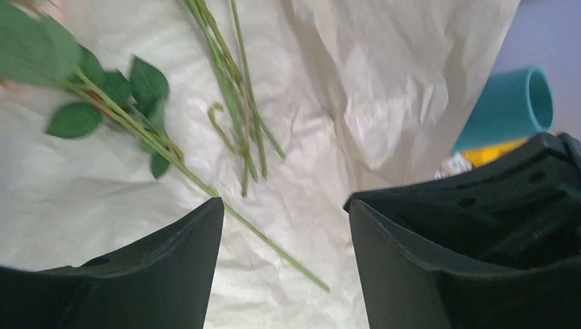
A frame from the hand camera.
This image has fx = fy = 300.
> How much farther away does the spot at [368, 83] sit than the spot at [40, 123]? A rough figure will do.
That's about 11 cm.
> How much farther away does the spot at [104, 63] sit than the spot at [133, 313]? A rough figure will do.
That's about 20 cm.
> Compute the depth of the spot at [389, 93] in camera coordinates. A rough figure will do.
Depth: 35 cm.
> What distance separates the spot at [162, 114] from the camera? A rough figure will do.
Around 29 cm.
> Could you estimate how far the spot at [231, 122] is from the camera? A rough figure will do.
The spot at [231, 122] sits about 33 cm away.
